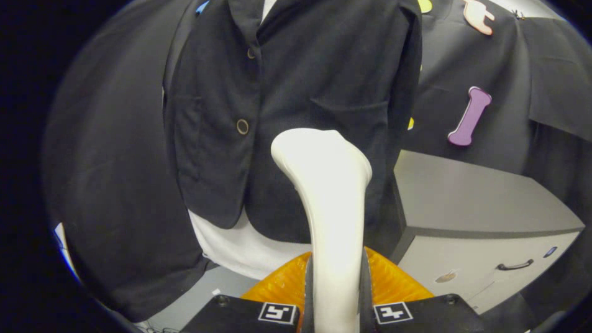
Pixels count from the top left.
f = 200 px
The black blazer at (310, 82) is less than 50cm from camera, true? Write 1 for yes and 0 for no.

1

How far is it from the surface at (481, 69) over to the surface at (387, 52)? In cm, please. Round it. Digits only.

69

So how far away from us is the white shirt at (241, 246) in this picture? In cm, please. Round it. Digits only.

35

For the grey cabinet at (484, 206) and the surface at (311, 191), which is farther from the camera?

grey cabinet at (484, 206)

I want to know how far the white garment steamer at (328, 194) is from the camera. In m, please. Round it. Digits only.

0.13

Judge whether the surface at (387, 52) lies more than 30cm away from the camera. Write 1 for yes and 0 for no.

0

